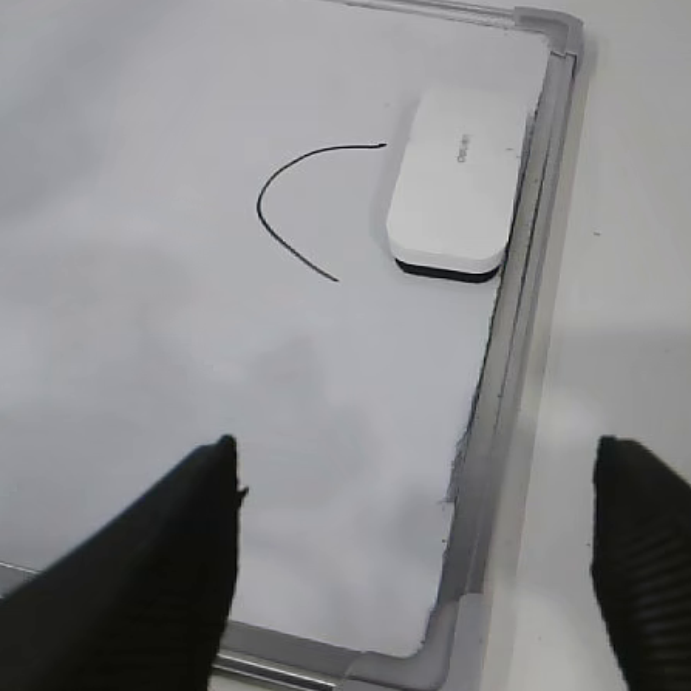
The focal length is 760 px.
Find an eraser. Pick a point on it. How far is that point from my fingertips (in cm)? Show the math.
Where the fingertips would meet: pixel (413, 491), depth ≈ 12.1 cm
Eraser: pixel (456, 184), depth ≈ 38.9 cm
Forward = object depth - fingertip depth = 38.9 - 12.1 = 26.8 cm
Right of the fingertips ≈ 2.0 cm
Down from the fingertips ≈ -10.1 cm
Straight-line distance = √(forward² + right² + down²) = √(26.8² + 2.0² + (-10.1)²) = 28.7 cm
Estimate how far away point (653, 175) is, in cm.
45.0
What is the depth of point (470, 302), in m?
0.380
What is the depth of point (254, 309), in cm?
37.6
